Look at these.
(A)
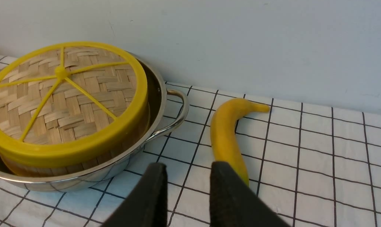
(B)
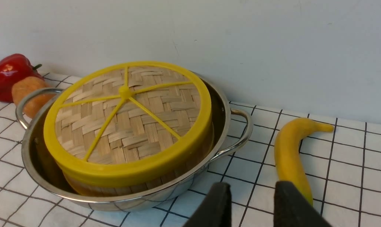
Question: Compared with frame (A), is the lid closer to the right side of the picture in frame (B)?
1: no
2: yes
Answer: 2

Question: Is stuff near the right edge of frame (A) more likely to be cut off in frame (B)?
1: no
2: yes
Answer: 2

